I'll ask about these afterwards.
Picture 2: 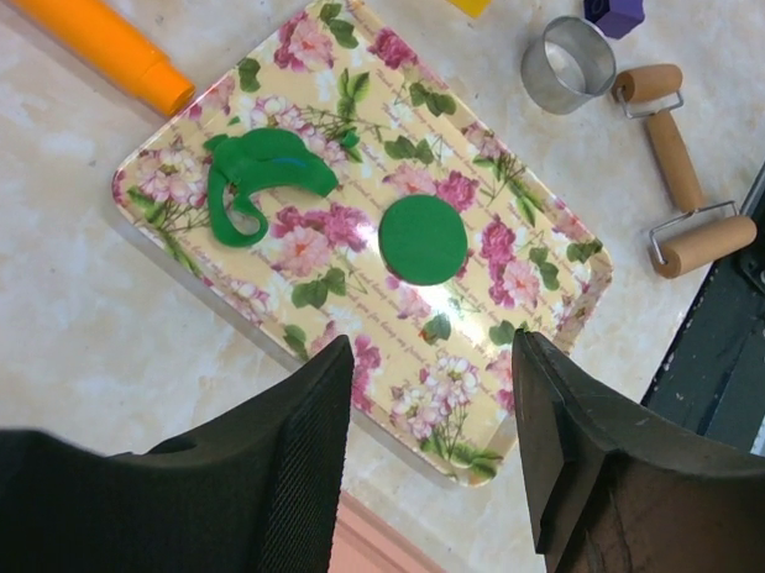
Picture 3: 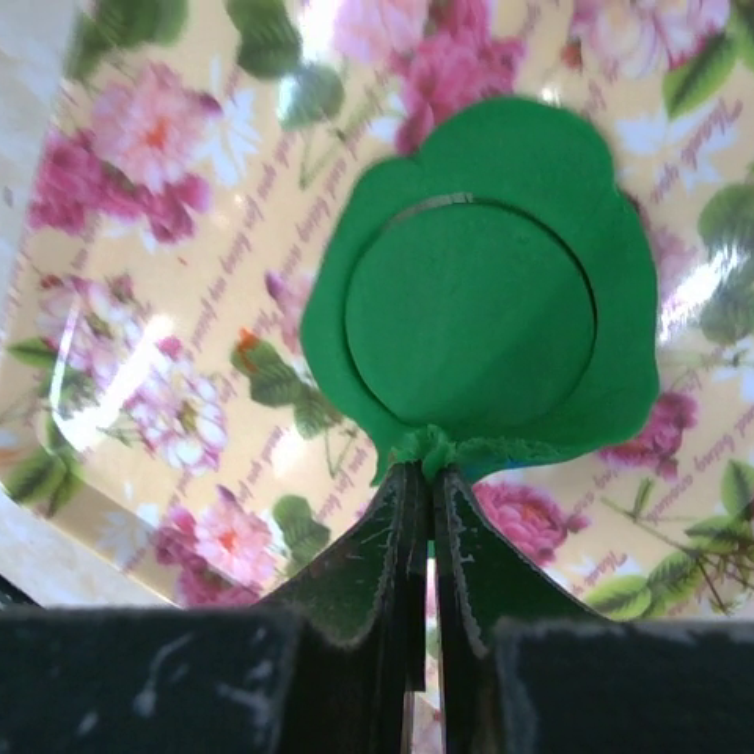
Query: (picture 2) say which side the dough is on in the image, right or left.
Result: Left
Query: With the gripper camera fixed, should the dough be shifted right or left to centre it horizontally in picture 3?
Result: Left
